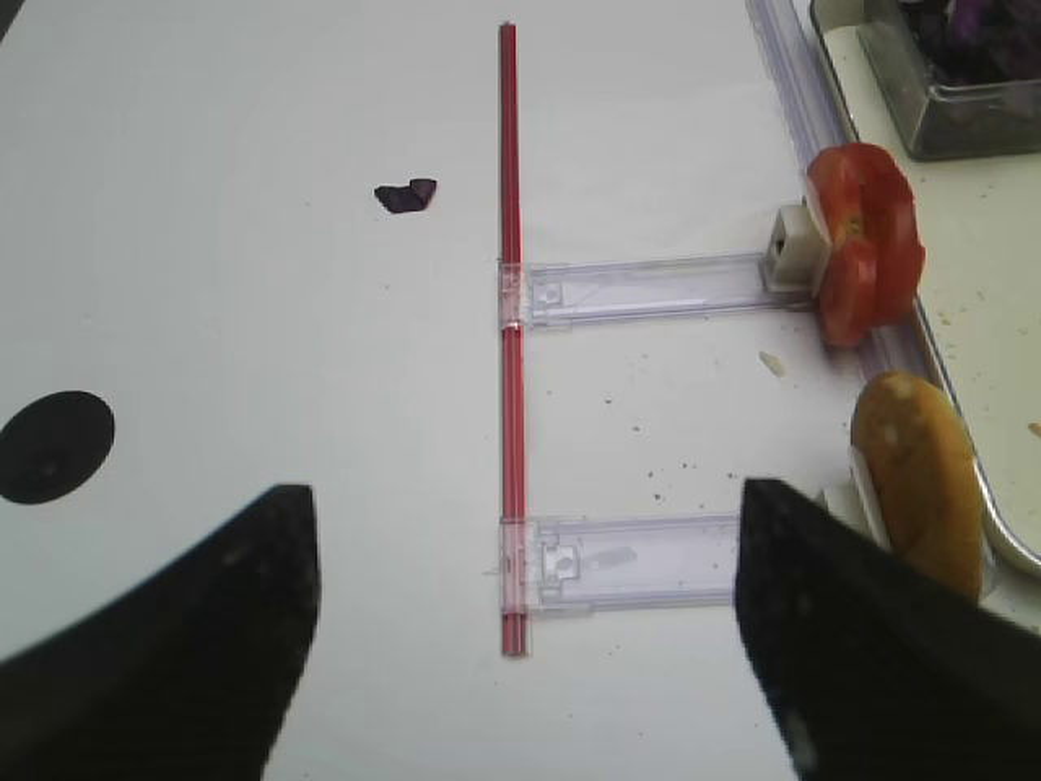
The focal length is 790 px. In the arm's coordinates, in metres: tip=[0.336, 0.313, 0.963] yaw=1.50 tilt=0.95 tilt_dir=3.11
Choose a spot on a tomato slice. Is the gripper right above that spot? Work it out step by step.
Tomato slice: pixel (848, 288)
Spot straight below the gripper: (554, 738)
Offset right in the image ≈ 0.130 m
Offset up in the image ≈ 0.164 m
Image right, in the arm's axes = (cos(yaw), sin(yaw)) = (cos(1.50), sin(1.50)) = (0.071, 0.997)
Image up, in the arm's axes = (-sin(yaw), cos(yaw)) = (-0.997, 0.071)
Move = offset right × image right + offset up × image up = 0.130 × (0.071, 0.997) + 0.164 × (-0.997, 0.071) = (-0.154, 0.141) m
Target = tip + move = (0.336, 0.313) + (-0.154, 0.141) = (0.182, 0.454) m
Distance to move = √((-0.154)² + 0.141²) = 0.209 m
Lined up (within 0.02 m)? 0.209 ≥ 0.02, so no
